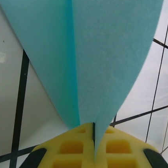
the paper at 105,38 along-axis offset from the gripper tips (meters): 0.013
